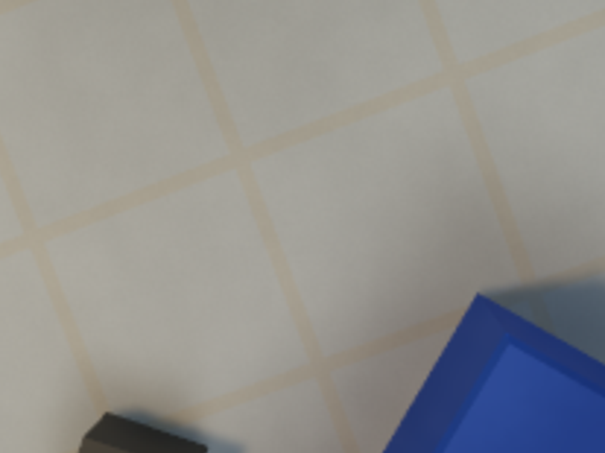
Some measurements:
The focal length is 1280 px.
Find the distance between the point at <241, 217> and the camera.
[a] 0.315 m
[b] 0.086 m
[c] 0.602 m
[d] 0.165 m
a
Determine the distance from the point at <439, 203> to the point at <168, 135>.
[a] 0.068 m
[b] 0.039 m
a
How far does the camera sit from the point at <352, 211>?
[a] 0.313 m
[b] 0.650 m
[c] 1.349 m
a
